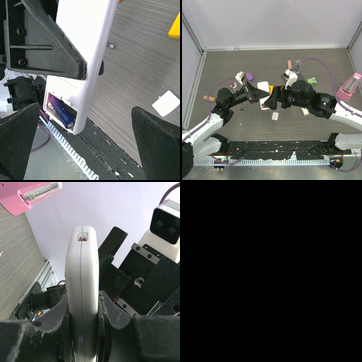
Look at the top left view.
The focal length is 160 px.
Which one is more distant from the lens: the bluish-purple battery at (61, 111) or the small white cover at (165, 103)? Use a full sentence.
From the camera's viewpoint, the farther of the bluish-purple battery at (61, 111) and the small white cover at (165, 103) is the small white cover.
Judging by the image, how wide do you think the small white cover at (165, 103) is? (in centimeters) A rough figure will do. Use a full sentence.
The breadth of the small white cover at (165, 103) is about 5 centimeters.
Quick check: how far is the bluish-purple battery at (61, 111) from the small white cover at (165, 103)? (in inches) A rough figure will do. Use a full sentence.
The distance separating the bluish-purple battery at (61, 111) and the small white cover at (165, 103) is roughly 10 inches.
